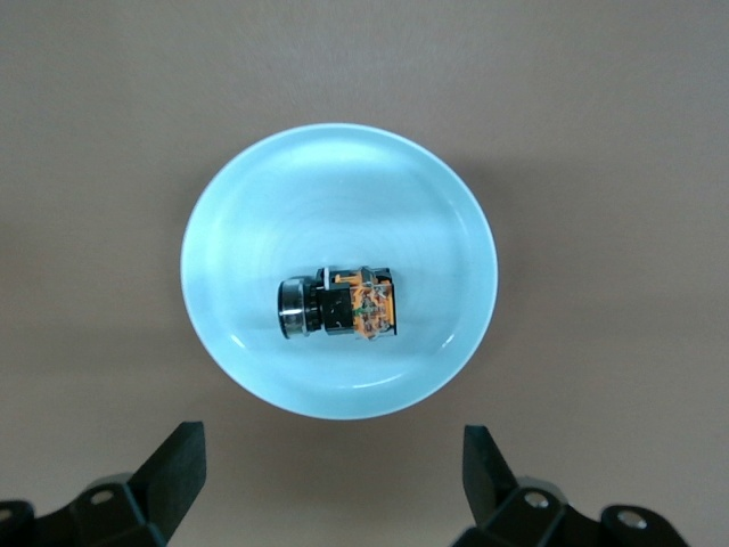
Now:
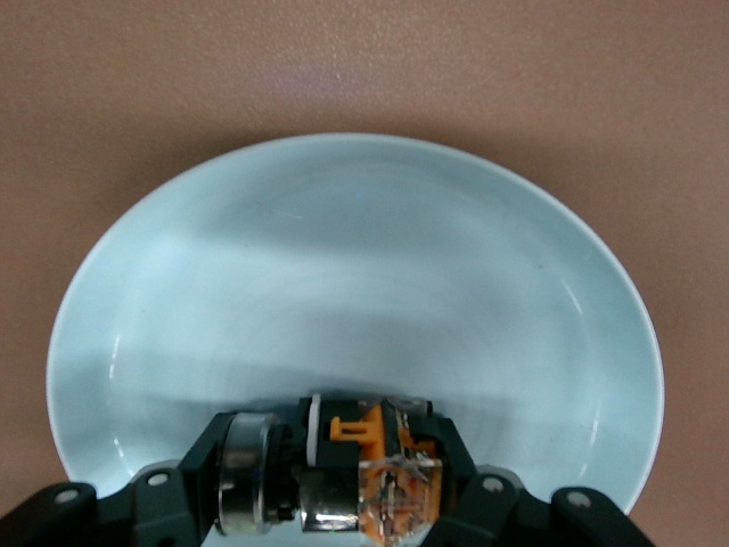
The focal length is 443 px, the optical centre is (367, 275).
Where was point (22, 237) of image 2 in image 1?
[161, 213]
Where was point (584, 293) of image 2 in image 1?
[440, 183]
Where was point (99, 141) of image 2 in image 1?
[192, 157]
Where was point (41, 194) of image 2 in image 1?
[168, 189]
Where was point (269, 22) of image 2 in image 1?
[261, 86]
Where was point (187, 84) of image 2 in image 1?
[229, 122]
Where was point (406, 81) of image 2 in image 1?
[329, 99]
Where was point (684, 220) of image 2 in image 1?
[485, 137]
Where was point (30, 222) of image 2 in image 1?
[164, 205]
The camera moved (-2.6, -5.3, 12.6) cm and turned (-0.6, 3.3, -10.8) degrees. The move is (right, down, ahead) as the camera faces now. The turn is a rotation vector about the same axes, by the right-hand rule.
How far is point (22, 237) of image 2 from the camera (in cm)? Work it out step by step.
Same point in image 1: (161, 213)
Lens distortion: small
Without the rotation = (161, 213) rotated by (0.6, -3.3, 10.8) degrees = (145, 165)
Disparity in x = 145 − 22 = 123 px
Pixels from centre = 145 − 367 = -222 px
Depth = (focal length × move right − pixels from centre × move ahead) ÷ disparity = (443 × (-2.6) − (-222) × 12.6) ÷ 123 = (-1151.8 − (-2797.2)) ÷ 123 = 1645.4 ÷ 123 = 13.4 cm
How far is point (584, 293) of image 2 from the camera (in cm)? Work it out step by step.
Same point in image 1: (440, 183)
Lens distortion: small
Without the rotation = (440, 183) rotated by (0.6, -3.3, 10.8) degrees = (430, 192)
Disparity in x = 430 − 584 = -154 px
Pixels from centre = 430 − 367 = 63 px
Depth = (focal length × move right − pixels from centre × move ahead) ÷ disparity = (443 × (-2.6) − 63 × 12.6) ÷ (-154) = (-1151.8 − 793.8) ÷ (-154) = -1945.6 ÷ (-154) = 12.6 cm
